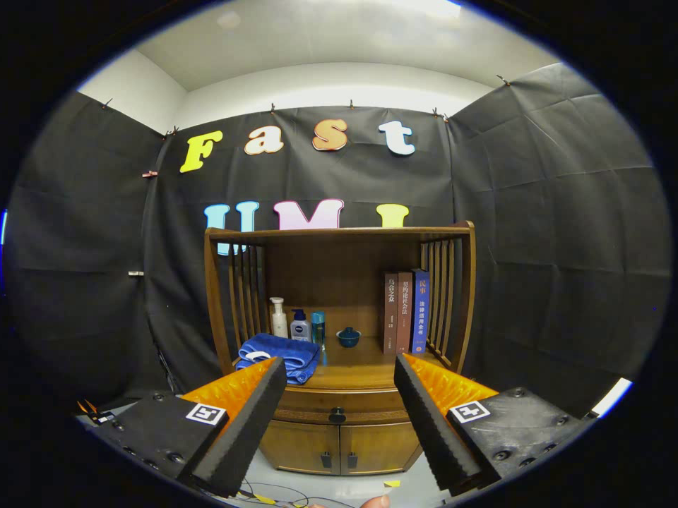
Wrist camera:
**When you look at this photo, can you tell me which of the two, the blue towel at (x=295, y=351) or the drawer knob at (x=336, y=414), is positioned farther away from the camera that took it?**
The blue towel

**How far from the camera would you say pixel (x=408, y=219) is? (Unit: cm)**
About 110.3 centimetres

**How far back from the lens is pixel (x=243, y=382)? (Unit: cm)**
About 10.0 centimetres

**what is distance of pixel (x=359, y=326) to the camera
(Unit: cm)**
About 76.0 centimetres

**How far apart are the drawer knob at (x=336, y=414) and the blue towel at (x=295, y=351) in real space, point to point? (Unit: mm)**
About 202 millimetres

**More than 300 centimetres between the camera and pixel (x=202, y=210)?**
No

